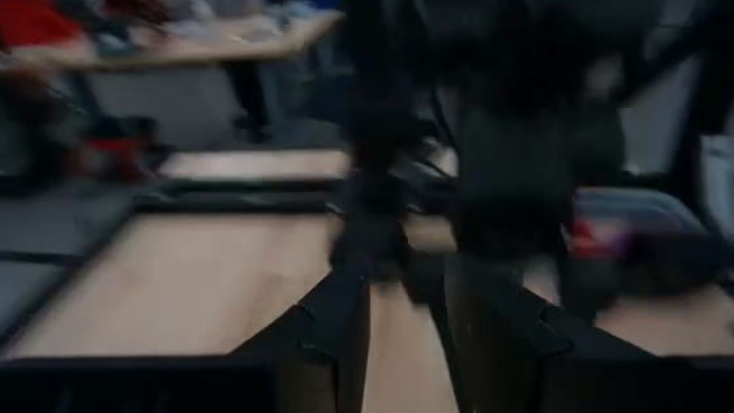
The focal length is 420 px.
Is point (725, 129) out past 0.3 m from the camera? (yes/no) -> Yes.
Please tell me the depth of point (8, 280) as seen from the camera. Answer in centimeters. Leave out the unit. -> 193.6
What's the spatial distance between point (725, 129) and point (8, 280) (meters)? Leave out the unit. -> 2.560
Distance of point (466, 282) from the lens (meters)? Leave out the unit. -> 0.085
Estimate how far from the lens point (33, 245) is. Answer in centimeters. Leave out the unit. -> 214.3
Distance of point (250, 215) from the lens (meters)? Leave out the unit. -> 0.610
